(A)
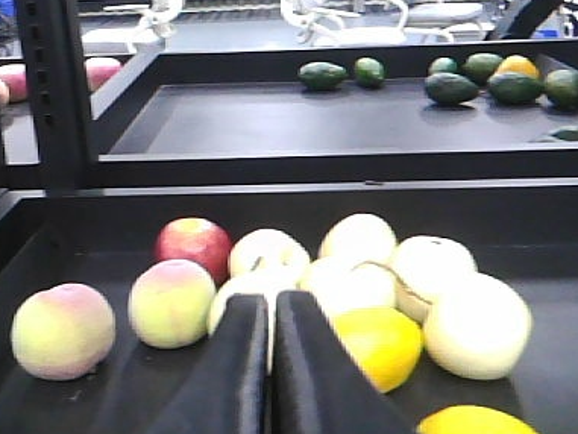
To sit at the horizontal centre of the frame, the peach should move right.
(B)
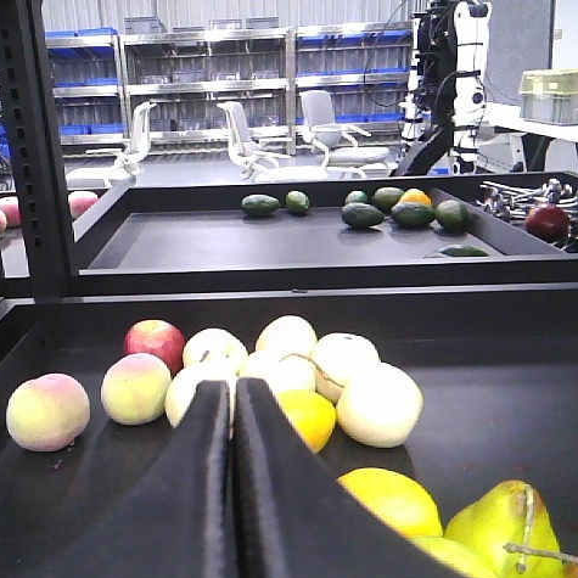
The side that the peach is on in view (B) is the left.
